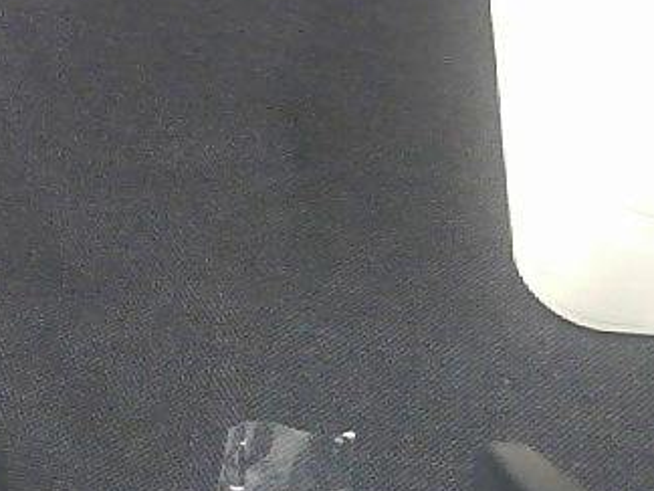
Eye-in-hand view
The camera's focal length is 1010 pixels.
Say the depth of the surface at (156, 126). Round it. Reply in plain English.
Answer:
Approximately 41 cm.
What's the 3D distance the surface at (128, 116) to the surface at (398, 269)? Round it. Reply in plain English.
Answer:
About 13 cm.
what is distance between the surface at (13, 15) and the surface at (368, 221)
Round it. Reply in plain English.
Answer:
18 cm
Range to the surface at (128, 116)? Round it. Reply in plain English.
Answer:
Its depth is about 41 cm.
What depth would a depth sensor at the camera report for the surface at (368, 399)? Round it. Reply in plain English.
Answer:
Maybe 35 cm.
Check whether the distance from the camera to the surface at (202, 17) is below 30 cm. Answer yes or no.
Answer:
No
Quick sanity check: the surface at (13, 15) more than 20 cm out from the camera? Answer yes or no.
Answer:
Yes
